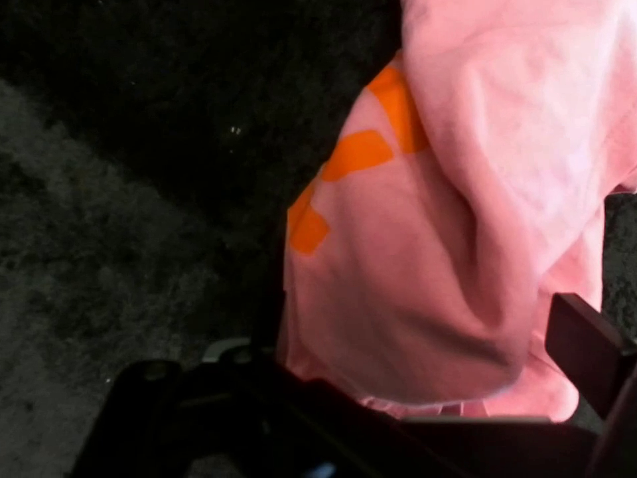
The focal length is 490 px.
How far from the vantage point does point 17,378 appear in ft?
0.61

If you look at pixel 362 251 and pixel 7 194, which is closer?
pixel 362 251

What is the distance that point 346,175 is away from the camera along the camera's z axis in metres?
0.16

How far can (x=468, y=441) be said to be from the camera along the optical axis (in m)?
0.09

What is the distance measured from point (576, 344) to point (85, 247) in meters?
0.17

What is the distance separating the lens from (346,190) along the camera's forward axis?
159 millimetres

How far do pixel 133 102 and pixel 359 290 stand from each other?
0.12 m

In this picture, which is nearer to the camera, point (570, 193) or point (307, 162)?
point (570, 193)

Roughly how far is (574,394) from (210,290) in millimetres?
178

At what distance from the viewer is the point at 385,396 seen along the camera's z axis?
15.9cm

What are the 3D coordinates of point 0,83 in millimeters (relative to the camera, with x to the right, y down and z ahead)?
(-115, -56, 179)

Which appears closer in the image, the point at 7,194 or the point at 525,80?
the point at 525,80

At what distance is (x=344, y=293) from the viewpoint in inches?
6.24

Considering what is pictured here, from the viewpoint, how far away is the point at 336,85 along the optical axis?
216mm

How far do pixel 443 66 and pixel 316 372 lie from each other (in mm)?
113

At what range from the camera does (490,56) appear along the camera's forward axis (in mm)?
157

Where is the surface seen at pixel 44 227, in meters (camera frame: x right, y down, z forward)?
(-0.103, -0.004, 0.185)

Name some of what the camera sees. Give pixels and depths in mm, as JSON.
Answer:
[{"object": "crumpled pink fabric cloth", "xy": [498, 200], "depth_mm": 137}]
